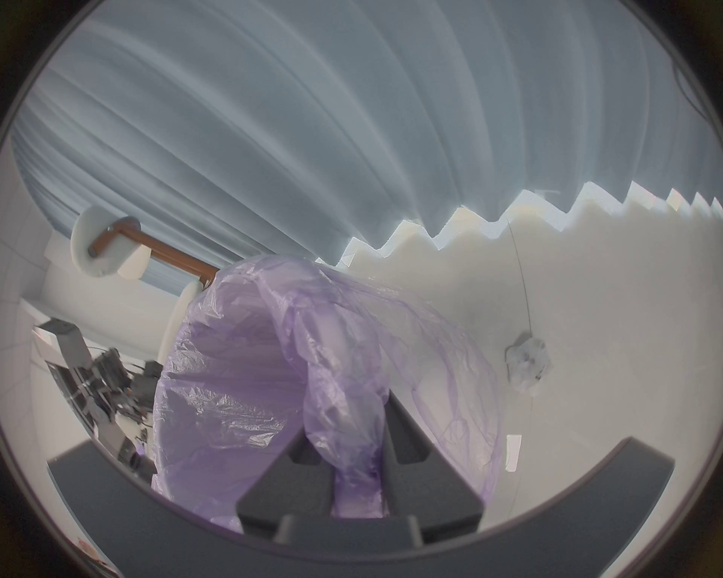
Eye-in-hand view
Q: Does the camera see the point at (337, 237) from a shorter distance than the point at (495, 167)? Answer yes or no.
A: no
Q: Does the camera see the point at (398, 172) from a shorter distance than the point at (461, 254)? Answer yes or no.
A: yes
Q: The point at (230, 161) — depth? [cm] No need to be exact.
A: about 40 centimeters
Q: Quick sanity check: the point at (318, 161) more than 20 centimeters out from the camera? Answer yes or no.
A: yes
Q: dist the point at (532, 200) to the point at (230, 161)? [cm] No need to be exact.
A: about 85 centimeters
Q: Where along the depth axis is the point at (532, 200), counting from the camera? [cm] No need to be exact.
A: about 42 centimeters
